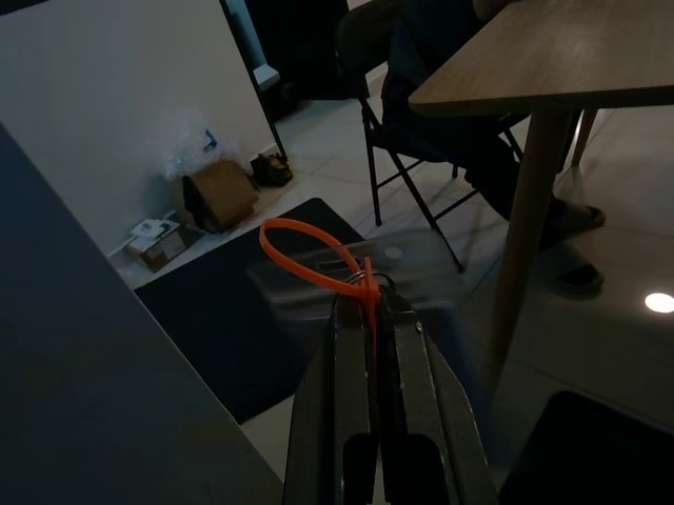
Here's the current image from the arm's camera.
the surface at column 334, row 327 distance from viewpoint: 3.4 in
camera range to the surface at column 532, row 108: 17.7 in
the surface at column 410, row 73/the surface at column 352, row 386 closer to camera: the surface at column 352, row 386
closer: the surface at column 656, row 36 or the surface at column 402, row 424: the surface at column 402, row 424
